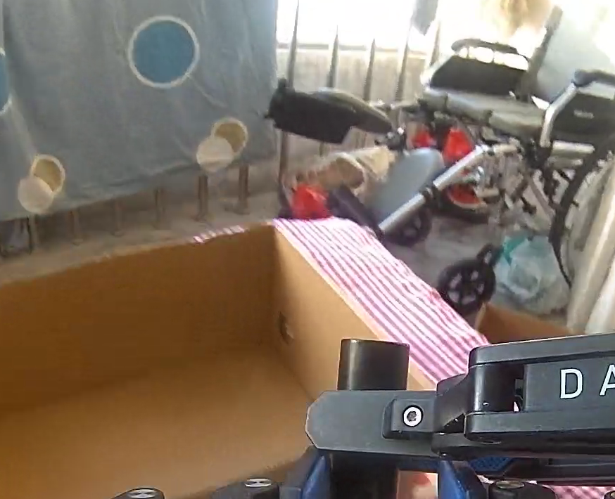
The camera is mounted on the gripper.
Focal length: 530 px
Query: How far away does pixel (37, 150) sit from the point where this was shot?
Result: approximately 4.4 feet
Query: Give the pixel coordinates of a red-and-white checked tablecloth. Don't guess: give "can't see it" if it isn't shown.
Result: (421, 315)
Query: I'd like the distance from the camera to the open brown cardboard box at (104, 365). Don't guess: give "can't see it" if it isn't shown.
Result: approximately 1.3 feet
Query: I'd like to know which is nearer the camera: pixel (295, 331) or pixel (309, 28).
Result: pixel (295, 331)
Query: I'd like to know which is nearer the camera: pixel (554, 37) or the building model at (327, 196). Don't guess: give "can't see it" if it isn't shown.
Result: can't see it
